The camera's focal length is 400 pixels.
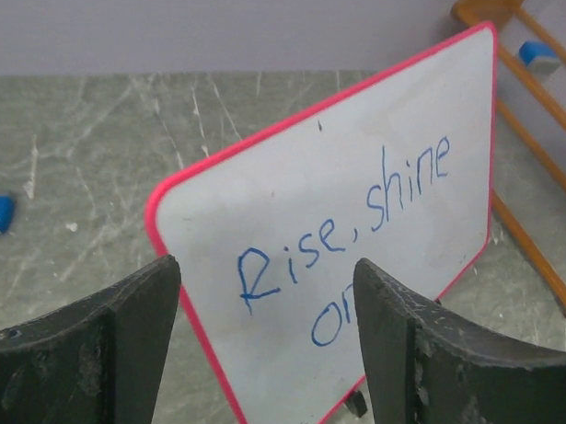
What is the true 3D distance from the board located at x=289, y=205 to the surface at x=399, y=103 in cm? approximately 14.1 centimeters
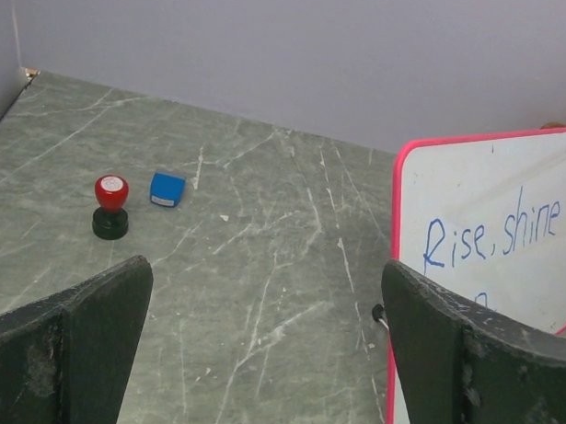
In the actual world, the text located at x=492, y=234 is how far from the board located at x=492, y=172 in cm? approximately 6.7 centimeters
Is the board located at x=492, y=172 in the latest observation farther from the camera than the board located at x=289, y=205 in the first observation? yes
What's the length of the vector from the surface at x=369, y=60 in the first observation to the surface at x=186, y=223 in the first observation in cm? approximately 61.7 centimeters
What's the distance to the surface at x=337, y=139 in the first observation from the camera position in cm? approximately 30.3 centimeters
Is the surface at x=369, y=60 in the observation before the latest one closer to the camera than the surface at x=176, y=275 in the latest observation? no
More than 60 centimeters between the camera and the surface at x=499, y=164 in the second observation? no
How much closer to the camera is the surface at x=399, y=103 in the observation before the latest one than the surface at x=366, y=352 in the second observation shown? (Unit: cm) 13.7 centimeters
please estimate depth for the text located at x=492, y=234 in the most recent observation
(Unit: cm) approximately 41.3 centimeters
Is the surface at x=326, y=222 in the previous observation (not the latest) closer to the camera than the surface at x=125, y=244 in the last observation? yes
